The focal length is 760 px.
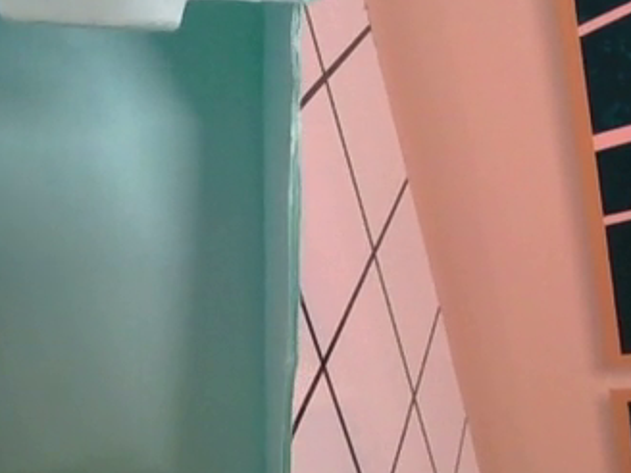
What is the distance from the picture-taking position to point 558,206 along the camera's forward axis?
0.517 meters

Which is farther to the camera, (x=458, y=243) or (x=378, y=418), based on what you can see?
(x=458, y=243)

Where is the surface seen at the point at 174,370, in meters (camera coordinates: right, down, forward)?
(-0.023, 0.022, 0.122)

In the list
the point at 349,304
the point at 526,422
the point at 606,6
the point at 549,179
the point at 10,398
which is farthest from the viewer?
the point at 526,422

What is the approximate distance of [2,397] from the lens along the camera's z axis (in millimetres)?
120

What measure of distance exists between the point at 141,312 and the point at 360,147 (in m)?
0.305

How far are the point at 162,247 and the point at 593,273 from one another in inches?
18.22

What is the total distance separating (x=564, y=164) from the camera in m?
0.504

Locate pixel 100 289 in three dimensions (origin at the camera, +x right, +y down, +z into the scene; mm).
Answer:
(-35, 9, 123)

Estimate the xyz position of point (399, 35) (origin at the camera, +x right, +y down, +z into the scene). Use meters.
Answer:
(0.052, -0.126, 0.487)

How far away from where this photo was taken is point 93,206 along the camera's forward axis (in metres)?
0.125

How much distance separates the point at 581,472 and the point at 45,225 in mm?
587

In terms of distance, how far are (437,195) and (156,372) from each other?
1.398 ft

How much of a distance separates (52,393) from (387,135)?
1.202 feet

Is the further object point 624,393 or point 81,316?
point 624,393

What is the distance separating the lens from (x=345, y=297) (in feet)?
1.212

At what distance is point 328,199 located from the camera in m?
0.362

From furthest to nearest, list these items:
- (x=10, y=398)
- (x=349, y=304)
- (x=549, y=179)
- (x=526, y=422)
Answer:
(x=526, y=422) > (x=549, y=179) > (x=349, y=304) > (x=10, y=398)

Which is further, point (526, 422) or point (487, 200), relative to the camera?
point (526, 422)

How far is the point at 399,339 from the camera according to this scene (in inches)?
17.39

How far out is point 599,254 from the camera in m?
0.526

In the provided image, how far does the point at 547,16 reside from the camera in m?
0.465

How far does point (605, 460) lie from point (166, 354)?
56.5cm
